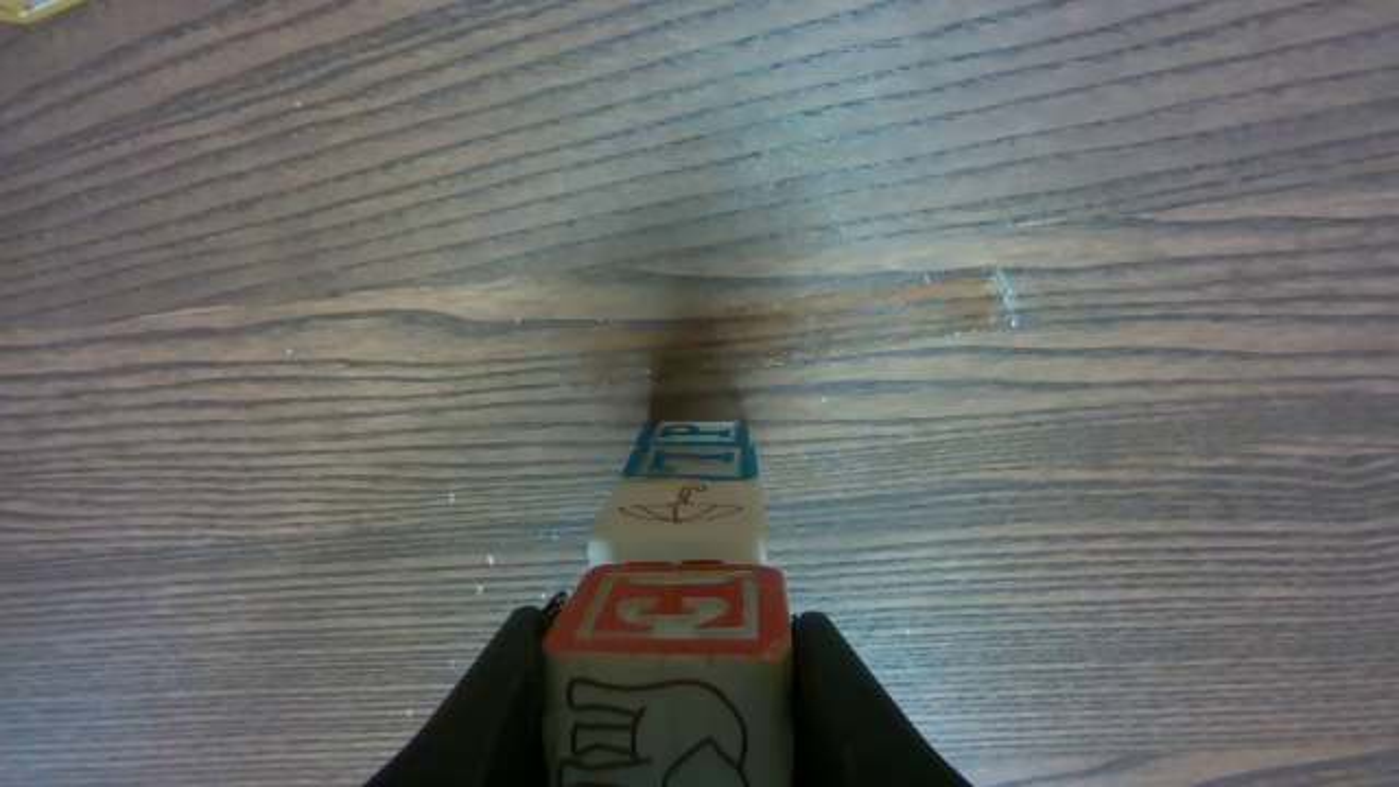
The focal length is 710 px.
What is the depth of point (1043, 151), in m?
0.189
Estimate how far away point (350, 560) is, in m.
0.221
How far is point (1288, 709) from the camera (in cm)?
21.1
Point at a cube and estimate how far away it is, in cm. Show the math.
Location: (667, 643)
Endpoints: (547, 674), (790, 674)
Apparent size = 790 − 547 = 243 px
Real size ≈ 2.7 cm
Depth = focal length × real size ÷ apparent size = 710 × 2.7 ÷ 243 = 7.9 cm
